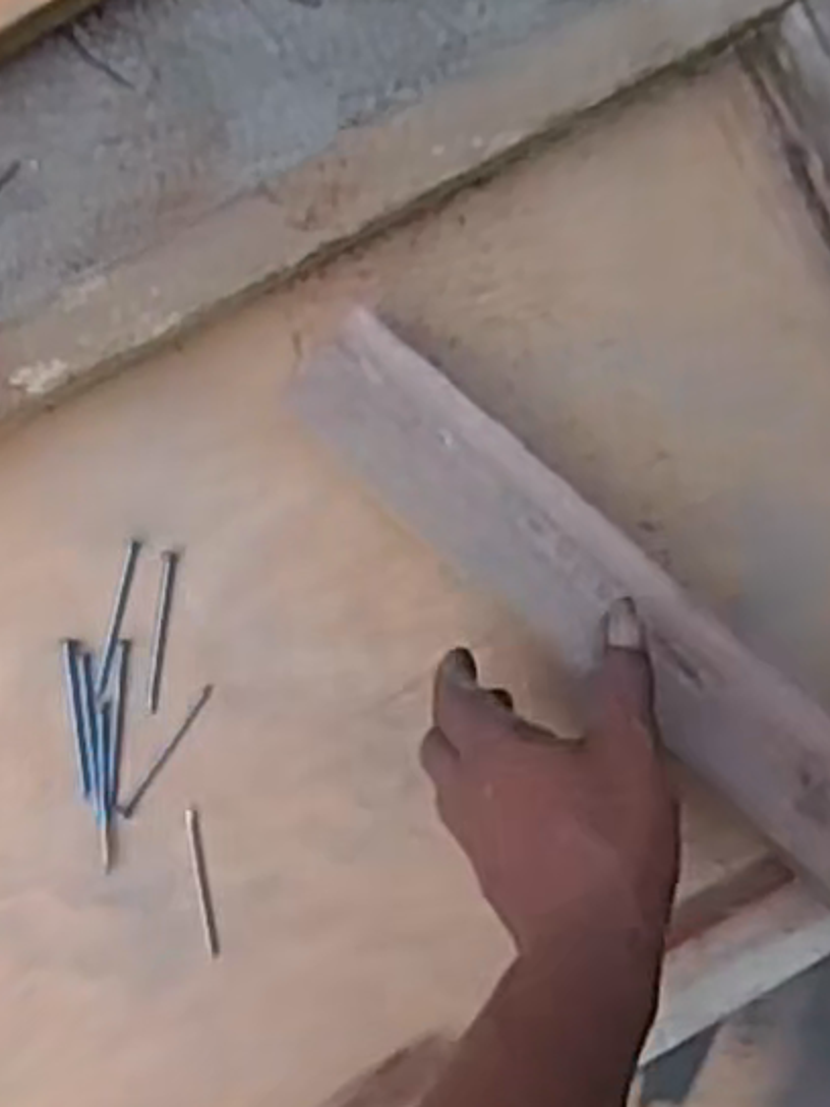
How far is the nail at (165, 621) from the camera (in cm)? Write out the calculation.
Edge pixels: (171, 549), (149, 711)
Actual size ~ 7.2 cm
Size in pixels = sqrt((171 - 149)**2 + (711 - 549)**2) = 163 px
Focal length ~ 1420 px
Depth = focal length * actual size / size in pixels = 1420 * 7.2 / 163 = 62.7 cm
